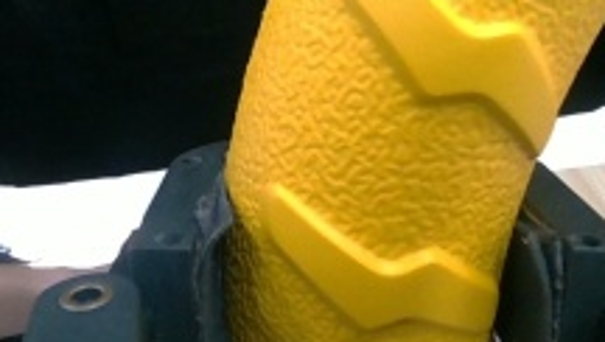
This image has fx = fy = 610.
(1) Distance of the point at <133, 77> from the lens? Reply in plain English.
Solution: 1.336 meters.
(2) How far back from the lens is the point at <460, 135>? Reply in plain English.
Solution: The point at <460, 135> sits about 0.069 meters away.
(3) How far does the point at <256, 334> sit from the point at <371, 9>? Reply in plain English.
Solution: The distance is about 0.046 meters.
